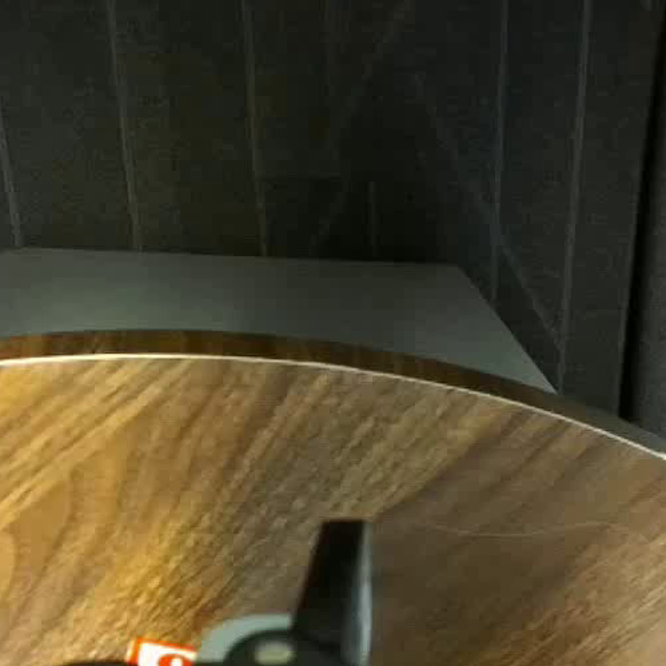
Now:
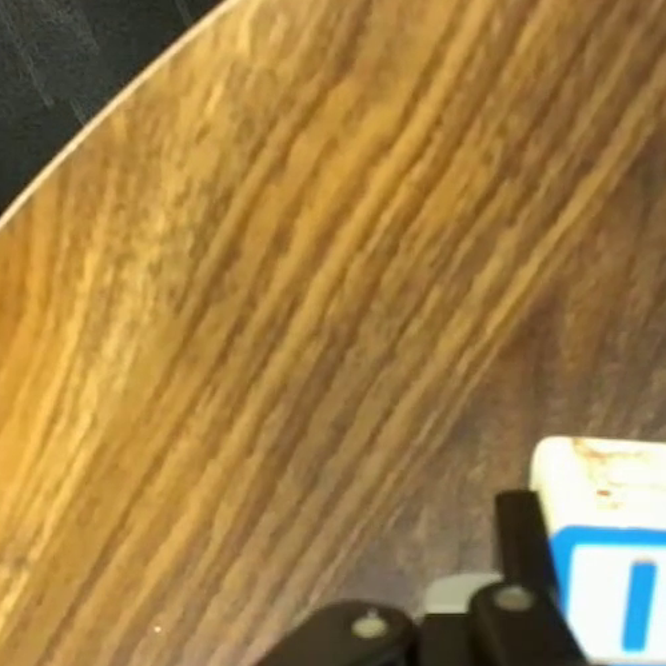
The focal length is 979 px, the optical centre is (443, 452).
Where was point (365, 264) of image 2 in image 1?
out of view
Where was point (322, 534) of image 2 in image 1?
out of view
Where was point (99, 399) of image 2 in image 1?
out of view
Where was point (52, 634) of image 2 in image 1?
out of view
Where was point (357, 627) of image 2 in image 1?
on the gripper
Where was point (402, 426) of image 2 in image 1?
out of view
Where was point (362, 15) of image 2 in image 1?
out of view
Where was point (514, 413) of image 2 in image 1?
out of view
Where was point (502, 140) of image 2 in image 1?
out of view
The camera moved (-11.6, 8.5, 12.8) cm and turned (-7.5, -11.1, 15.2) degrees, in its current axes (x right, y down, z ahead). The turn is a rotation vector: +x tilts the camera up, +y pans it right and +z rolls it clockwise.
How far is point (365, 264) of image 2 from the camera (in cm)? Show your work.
In image 1: out of view, so can't triangulate
Estimated depth ≈ 19.8 cm
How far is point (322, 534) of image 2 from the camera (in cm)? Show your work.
In image 1: out of view, so can't triangulate
Estimated depth ≈ 22.8 cm
